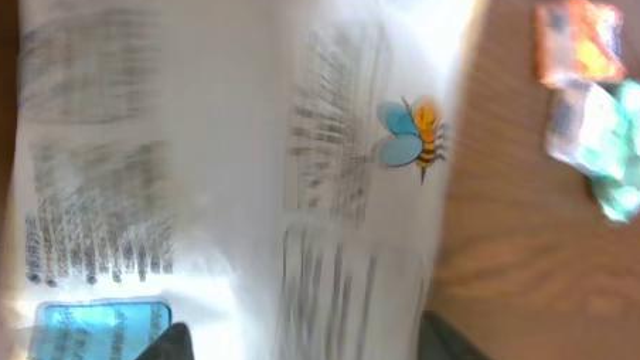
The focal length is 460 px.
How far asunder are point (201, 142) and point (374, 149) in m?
0.090

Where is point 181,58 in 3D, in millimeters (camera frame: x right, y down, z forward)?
(-48, -42, 156)

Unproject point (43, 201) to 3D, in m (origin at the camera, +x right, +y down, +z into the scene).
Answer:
(-0.082, 0.006, 0.130)

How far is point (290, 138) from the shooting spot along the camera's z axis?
0.189 meters

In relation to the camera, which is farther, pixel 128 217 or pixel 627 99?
pixel 627 99

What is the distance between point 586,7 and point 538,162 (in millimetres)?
105

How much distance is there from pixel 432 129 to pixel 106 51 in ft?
0.554

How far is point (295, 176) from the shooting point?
0.628 feet

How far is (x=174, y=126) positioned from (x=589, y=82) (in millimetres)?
283

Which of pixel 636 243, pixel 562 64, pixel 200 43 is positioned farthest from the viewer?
pixel 636 243

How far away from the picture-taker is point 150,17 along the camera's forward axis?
14.8 cm

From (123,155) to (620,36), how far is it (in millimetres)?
453

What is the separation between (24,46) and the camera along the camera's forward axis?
0.125m

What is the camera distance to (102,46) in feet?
0.455

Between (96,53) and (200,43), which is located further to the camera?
(200,43)

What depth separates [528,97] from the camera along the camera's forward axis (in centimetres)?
32.1

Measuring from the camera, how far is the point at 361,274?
221 millimetres

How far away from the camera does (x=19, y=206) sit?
0.126 m

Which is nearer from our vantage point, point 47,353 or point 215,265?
point 47,353

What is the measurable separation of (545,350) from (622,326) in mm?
180

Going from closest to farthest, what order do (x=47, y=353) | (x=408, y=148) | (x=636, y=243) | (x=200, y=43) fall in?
(x=47, y=353) → (x=200, y=43) → (x=408, y=148) → (x=636, y=243)

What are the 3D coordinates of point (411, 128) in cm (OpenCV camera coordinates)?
(4.6, -2.6, 23.9)

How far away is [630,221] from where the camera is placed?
477mm
